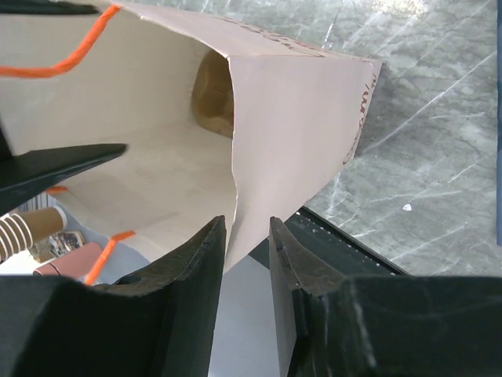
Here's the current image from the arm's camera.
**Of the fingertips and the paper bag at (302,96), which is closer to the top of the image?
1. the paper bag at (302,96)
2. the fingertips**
1. the paper bag at (302,96)

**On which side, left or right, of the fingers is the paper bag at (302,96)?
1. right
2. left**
1. right

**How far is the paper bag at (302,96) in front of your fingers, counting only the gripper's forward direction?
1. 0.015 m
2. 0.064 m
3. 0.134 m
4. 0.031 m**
2. 0.064 m

